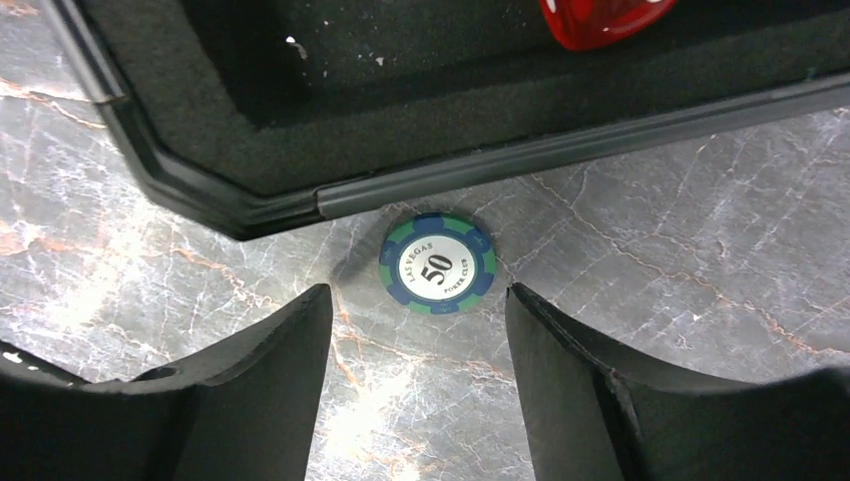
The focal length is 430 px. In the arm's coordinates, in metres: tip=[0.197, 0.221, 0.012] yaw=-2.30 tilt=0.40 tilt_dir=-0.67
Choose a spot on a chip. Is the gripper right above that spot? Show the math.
Chip: at (438, 256)
Spot straight below the gripper: (418, 285)
Offset right in the picture ~ 0.006 m
Offset up in the picture ~ 0.012 m
Picture right, in the arm's axes = (cos(yaw), sin(yaw)) = (cos(-2.30), sin(-2.30)) = (-0.666, -0.746)
Picture up, in the arm's axes = (-sin(yaw), cos(yaw)) = (0.746, -0.666)
Move = offset right * picture right + offset up * picture up = 0.006 * (-0.666, -0.746) + 0.012 * (0.746, -0.666) = (0.005, -0.012) m
Target = tip + move = (0.197, 0.221) + (0.005, -0.012) = (0.202, 0.209) m
Distance to move = sqrt(0.005**2 + (-0.012)**2) = 0.013 m
Lined up (within 0.02 m)? 0.013 < 0.02, so yes
